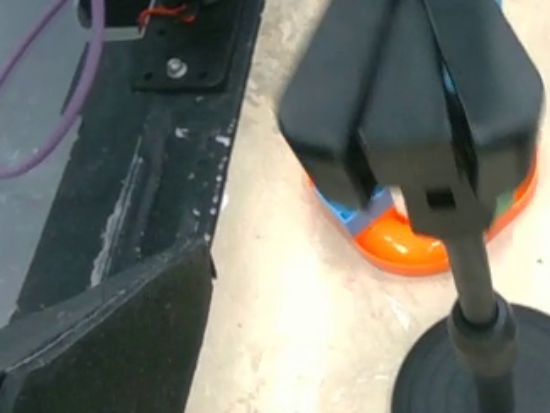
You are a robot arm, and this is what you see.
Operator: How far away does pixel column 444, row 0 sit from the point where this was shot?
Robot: The distance between the lens and pixel column 444, row 0 is 10.9 centimetres.
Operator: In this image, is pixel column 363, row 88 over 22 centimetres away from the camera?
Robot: Nope.
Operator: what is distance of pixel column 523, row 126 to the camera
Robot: The distance from the camera to pixel column 523, row 126 comes out to 10.0 centimetres.
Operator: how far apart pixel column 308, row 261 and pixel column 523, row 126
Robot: Between pixel column 308, row 261 and pixel column 523, row 126, the distance is 34.2 centimetres.
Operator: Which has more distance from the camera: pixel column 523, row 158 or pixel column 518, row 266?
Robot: Between pixel column 523, row 158 and pixel column 518, row 266, the one that lies farther from the camera is pixel column 518, row 266.
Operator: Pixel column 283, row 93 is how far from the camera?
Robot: The camera sees pixel column 283, row 93 at a depth of 11.1 centimetres.
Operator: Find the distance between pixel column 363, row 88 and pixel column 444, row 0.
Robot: The 3D distance between pixel column 363, row 88 and pixel column 444, row 0 comes to 1.9 centimetres.
